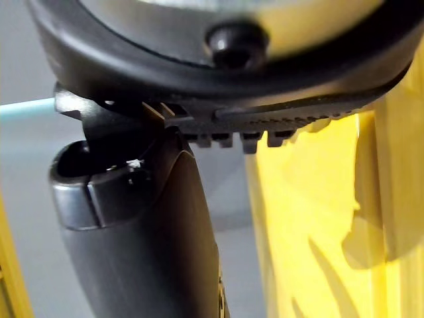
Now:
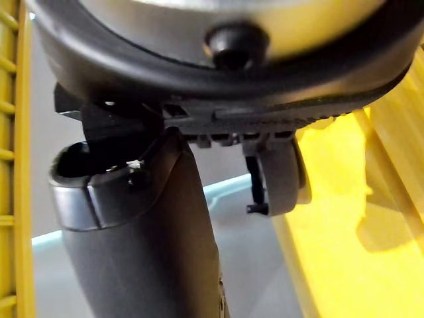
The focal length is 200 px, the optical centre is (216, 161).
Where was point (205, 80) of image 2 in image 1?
moved
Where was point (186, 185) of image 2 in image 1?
on the gripper
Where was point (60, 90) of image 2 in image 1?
on the gripper
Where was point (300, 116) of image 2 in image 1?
on the gripper
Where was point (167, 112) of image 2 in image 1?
on the gripper
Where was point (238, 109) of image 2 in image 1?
on the gripper
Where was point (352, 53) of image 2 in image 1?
on the gripper
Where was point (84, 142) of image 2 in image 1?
on the gripper
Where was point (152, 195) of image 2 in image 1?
on the gripper
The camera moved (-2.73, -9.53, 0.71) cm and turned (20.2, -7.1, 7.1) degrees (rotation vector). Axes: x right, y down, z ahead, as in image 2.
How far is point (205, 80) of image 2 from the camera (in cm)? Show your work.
Same point in image 1: it moved, so can't triangulate
Depth ≈ 5.7 cm
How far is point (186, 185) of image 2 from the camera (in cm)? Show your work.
Same point in image 1: it moves with the camera, so can't triangulate
Depth ≈ 7.2 cm
